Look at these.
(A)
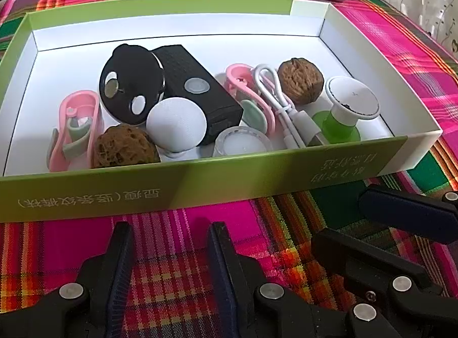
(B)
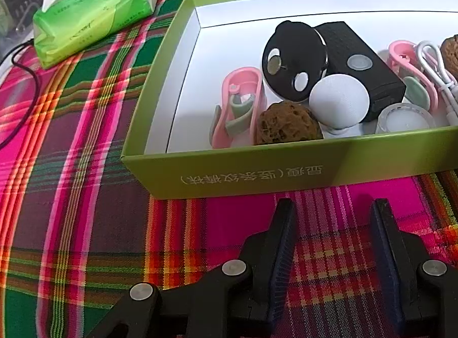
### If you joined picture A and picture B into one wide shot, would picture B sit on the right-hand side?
no

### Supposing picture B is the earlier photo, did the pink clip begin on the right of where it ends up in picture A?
yes

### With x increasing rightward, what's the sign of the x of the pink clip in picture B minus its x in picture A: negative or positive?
positive

